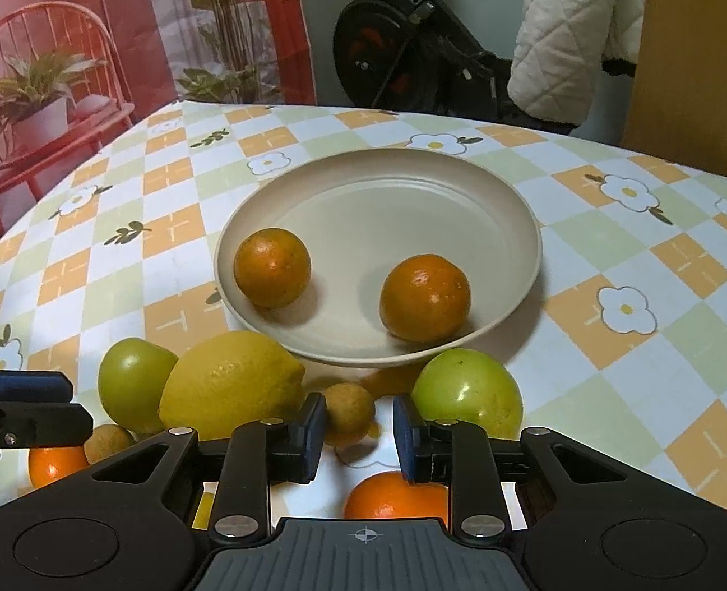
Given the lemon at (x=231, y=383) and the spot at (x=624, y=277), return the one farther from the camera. spot at (x=624, y=277)
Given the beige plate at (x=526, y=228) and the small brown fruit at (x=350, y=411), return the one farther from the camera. beige plate
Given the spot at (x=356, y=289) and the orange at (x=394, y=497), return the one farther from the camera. spot at (x=356, y=289)
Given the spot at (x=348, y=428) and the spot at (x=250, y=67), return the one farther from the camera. spot at (x=250, y=67)
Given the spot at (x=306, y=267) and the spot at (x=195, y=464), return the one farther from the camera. spot at (x=306, y=267)
